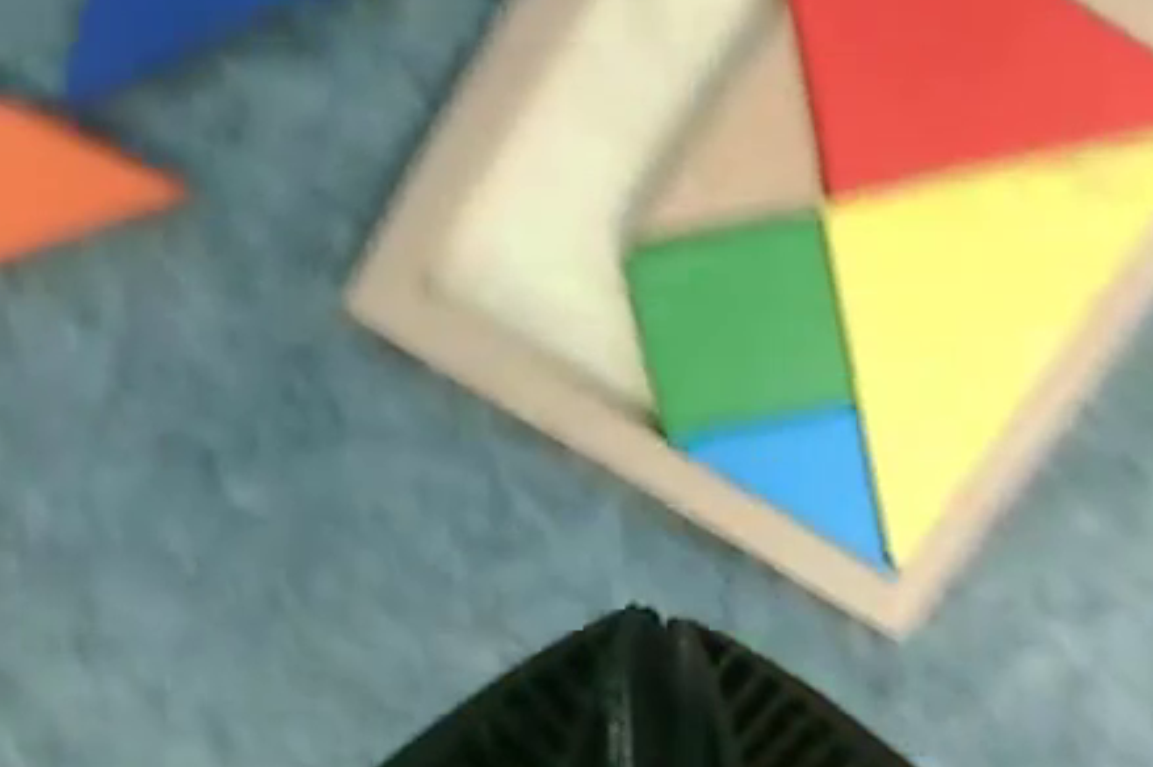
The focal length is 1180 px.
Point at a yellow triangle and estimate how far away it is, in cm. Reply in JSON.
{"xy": [1025, 303], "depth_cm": 20.8}
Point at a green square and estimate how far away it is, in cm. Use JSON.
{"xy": [736, 327], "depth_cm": 20.9}
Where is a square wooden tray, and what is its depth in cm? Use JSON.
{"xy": [576, 132], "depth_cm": 20.7}
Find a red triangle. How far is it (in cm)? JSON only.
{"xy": [931, 14], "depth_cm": 19.5}
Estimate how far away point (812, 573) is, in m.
0.22
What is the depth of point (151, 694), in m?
0.24
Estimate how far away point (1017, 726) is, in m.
0.24
